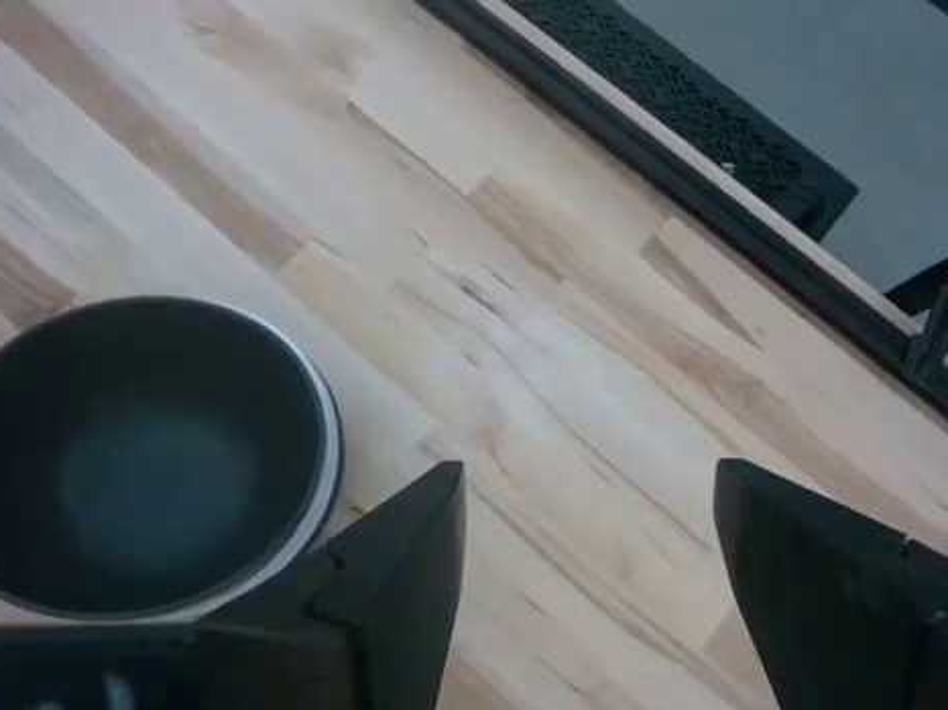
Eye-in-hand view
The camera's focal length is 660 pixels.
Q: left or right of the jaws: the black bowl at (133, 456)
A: left
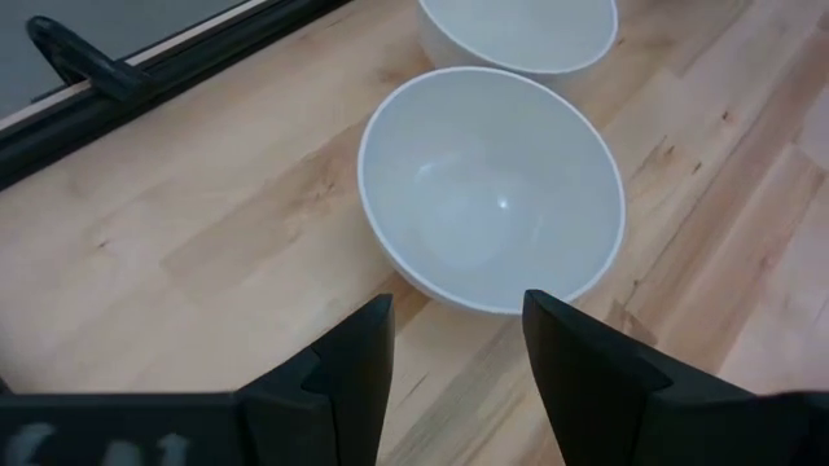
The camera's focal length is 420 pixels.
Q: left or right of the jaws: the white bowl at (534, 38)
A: right
